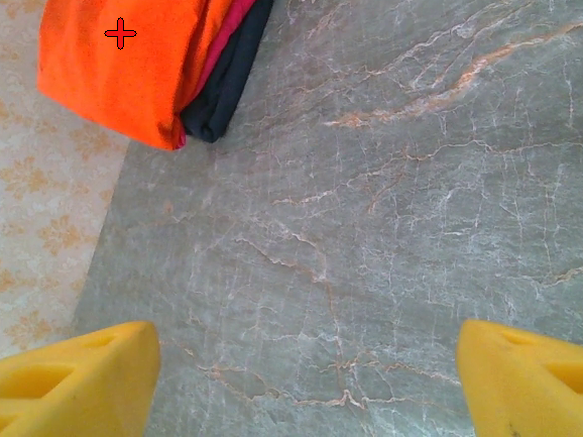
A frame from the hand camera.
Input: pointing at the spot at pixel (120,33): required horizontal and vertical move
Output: 0.147 m to the left; 0.049 m up.
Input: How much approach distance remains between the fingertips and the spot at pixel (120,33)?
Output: 0.265 m.
